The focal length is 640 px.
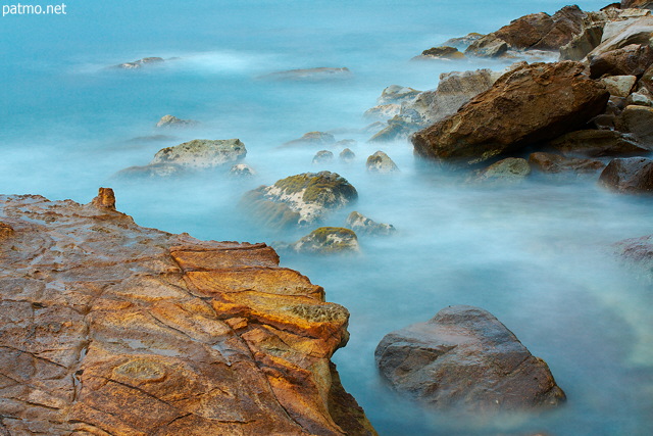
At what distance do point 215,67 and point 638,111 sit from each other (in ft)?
51.1

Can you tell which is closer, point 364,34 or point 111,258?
point 111,258

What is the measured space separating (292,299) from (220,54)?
22265 mm

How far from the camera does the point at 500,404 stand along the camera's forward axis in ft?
13.7

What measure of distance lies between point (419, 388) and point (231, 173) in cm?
678

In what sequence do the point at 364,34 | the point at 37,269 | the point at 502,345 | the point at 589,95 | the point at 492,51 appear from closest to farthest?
the point at 37,269
the point at 502,345
the point at 589,95
the point at 492,51
the point at 364,34

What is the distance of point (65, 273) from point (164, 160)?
24.2 feet

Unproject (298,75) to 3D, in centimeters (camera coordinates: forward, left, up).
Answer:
(2020, 89, 453)

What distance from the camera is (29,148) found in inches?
528

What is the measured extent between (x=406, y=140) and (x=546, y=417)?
328 inches

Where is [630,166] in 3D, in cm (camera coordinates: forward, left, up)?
(812, -387, 65)

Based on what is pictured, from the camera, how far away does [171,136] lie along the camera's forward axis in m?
14.0

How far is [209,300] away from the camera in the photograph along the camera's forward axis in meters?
3.51

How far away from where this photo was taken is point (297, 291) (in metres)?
3.68

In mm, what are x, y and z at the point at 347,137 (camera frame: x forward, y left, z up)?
(13453, -442, 1703)

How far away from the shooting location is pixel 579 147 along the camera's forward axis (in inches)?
366

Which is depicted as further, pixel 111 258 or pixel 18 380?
pixel 111 258

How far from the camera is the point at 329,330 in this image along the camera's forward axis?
3.43m

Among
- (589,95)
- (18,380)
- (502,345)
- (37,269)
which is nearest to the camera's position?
(18,380)

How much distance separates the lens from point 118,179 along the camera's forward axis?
428 inches

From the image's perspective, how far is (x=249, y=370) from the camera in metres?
3.01

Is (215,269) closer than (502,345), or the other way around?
(215,269)

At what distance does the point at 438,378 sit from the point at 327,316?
4.33ft
